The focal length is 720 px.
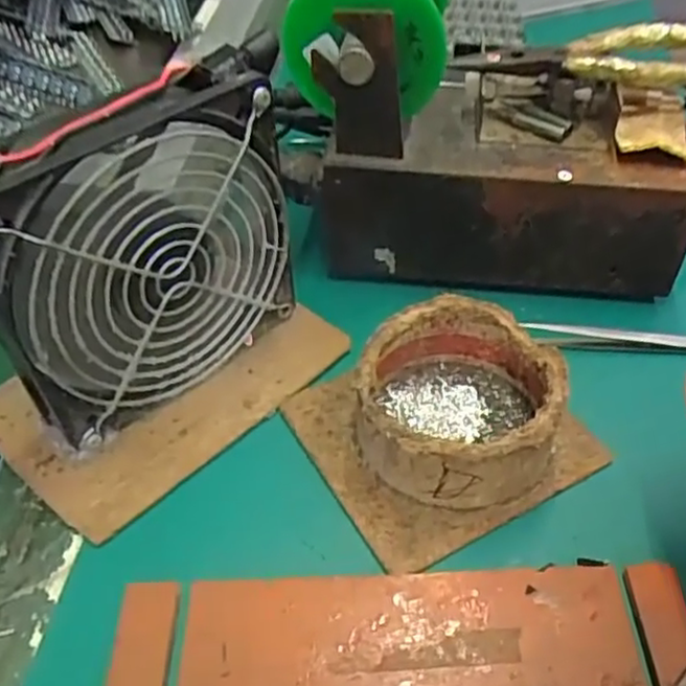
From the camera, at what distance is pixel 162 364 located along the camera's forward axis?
1.007ft

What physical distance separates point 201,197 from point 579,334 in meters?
0.185

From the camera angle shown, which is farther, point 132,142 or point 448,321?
point 448,321

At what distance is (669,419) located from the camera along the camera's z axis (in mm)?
331

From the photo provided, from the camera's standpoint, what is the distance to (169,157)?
25.7cm

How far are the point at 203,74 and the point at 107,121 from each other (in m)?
0.042

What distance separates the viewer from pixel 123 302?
27.7cm

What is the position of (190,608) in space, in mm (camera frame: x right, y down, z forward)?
(-53, 94, 253)

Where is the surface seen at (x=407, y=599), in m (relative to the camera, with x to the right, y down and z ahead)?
(0.023, 0.092, 0.250)

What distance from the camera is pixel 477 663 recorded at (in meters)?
0.232

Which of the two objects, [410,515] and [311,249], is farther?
[311,249]

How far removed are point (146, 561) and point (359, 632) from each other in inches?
3.33

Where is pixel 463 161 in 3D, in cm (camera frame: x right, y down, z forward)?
(5.7, -8.3, 33.6)

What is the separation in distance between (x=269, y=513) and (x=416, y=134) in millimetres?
189

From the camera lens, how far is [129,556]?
10.70 inches

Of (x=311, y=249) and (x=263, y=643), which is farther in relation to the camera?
(x=311, y=249)

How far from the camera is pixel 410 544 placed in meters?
0.270

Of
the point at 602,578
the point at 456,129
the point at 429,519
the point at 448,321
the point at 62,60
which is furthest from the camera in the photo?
the point at 62,60

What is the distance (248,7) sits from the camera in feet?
2.190

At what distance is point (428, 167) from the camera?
0.333 meters

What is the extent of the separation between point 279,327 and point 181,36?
0.973ft

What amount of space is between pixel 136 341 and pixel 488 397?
0.151m

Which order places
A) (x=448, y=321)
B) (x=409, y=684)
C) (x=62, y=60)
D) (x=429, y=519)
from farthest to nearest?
(x=62, y=60)
(x=448, y=321)
(x=429, y=519)
(x=409, y=684)
